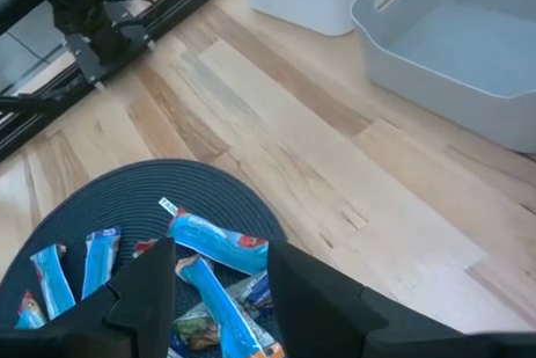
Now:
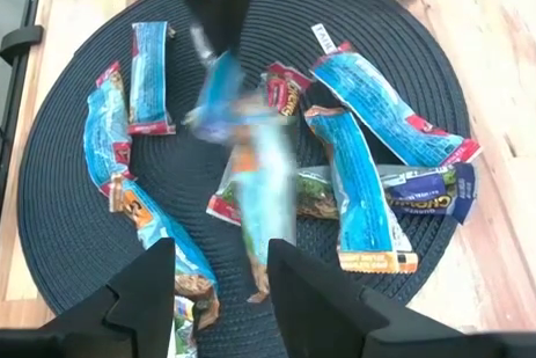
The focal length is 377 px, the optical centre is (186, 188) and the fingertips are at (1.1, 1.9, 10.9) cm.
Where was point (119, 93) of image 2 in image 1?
[37, 314]
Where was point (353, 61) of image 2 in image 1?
[187, 220]
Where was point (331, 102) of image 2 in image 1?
[188, 252]
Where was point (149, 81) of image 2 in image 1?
[58, 293]
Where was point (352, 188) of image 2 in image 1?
[217, 315]
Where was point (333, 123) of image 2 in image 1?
[192, 270]
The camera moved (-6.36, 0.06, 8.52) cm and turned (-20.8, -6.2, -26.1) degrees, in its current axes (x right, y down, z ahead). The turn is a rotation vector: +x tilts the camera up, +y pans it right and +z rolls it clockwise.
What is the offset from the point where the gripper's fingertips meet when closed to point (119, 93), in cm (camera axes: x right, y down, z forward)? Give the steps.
Same point in image 1: (37, 314)
Lens distortion: small
Corrected for the turn = (37, 314) rotated by (20.8, 6.2, 26.1) degrees = (77, 111)
Disparity in x = 77 - 119 = -42 px
Pixels from centre = 77 - 186 = -109 px
Depth = (focal length * move right - pixels from centre * move ahead) / disparity = (377 * (-6.36) - (-109) * 8.52) / (-42) = (-2397.72 - (-928.68)) / (-42) = -1469.04 / (-42) = 35.0 cm
Right of the camera = (x - centre x) * depth / focal length = (119 - 186) * 35.0 / 377 = -6.2 cm
Down from the camera = (y - centre y) * depth / focal length = (93 - 188) * 35.0 / 377 = -8.8 cm
From the fingertips = (right, down, depth) - fingertips = (-6.2, -8.8, 35.0) - (1.1, 1.9, 10.9) = (-7.3, -10.7, 24.1) cm
Between the fingers? no
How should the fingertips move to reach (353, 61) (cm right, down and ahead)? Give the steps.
Same point in image 1: (187, 220)
Lens distortion: small
Corrected for the turn = (187, 220) rotated by (20.8, 6.2, 26.1) degrees = (245, 91)
Disparity in x = 245 - 353 = -108 px
Pixels from centre = 245 - 186 = 59 px
Depth = (focal length * move right - pixels from centre * move ahead) / disparity = (377 * (-6.36) - 59 * 8.52) / (-108) = (-2397.72 - 502.68) / (-108) = -2900.4 / (-108) = 26.9 cm
Right of the camera = (x - centre x) * depth / focal length = (353 - 186) * 26.9 / 377 = 11.9 cm
Down from the camera = (y - centre y) * depth / focal length = (61 - 188) * 26.9 / 377 = -9.1 cm
From the fingertips = (right, down, depth) - fingertips = (11.9, -9.1, 26.9) - (1.1, 1.9, 10.9) = (10.8, -11.0, 16.0) cm
Between the fingers? no
